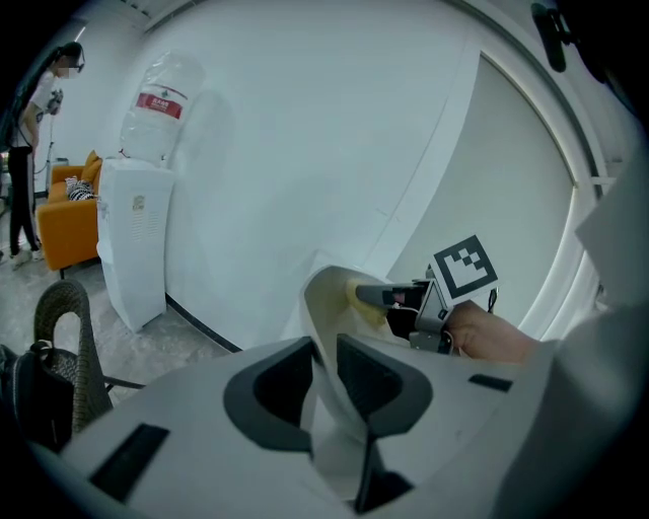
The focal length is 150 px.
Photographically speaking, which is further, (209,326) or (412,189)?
(209,326)

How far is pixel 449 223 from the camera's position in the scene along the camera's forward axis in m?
0.552

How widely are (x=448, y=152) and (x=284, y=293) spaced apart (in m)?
0.789

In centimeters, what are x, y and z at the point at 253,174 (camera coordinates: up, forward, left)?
(29.6, 47.0, 24.6)

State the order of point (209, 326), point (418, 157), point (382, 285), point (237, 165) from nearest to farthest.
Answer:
point (382, 285) → point (418, 157) → point (237, 165) → point (209, 326)

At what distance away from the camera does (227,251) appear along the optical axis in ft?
1.832

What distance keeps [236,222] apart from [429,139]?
741 millimetres

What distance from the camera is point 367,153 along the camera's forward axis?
0.415m

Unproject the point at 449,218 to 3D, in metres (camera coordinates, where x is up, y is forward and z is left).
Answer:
(0.178, 0.547, -0.552)

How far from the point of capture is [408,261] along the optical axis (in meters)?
0.616

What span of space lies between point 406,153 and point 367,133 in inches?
5.47

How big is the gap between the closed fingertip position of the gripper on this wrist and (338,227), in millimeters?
410

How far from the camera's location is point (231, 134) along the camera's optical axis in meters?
0.434

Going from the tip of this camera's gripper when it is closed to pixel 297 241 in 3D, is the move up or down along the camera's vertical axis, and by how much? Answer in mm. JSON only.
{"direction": "up", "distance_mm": 113}

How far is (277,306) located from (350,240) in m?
0.389

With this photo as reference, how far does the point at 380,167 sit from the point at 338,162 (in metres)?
0.135

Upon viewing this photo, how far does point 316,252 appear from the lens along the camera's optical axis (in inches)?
19.98

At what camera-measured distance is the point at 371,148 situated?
0.409 metres

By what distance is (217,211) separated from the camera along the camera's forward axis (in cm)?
51.9

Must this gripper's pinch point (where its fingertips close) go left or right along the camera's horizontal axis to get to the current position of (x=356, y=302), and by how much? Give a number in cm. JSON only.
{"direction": "right", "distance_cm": 4.6}

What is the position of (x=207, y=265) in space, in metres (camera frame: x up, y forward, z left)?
(-0.026, 0.590, 0.517)

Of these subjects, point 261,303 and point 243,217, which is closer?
point 243,217

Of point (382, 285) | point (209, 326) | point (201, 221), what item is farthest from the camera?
point (209, 326)

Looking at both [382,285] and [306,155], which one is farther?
[306,155]

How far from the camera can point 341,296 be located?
25.2cm

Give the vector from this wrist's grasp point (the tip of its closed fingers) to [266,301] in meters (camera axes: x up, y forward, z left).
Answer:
(-0.121, 0.486, 0.242)

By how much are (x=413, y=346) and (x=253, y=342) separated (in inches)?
30.05
